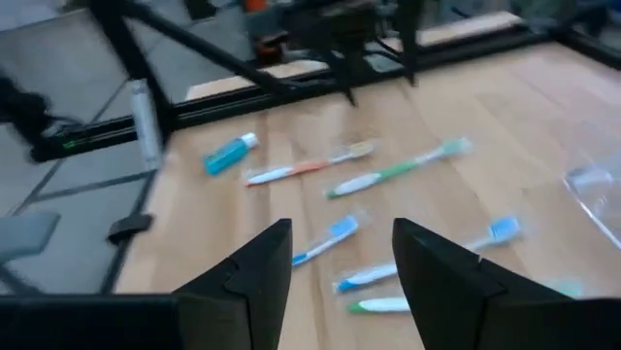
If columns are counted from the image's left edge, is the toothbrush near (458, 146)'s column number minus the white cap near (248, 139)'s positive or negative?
Positive.
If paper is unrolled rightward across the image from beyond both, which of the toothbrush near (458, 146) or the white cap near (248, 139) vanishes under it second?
The toothbrush.
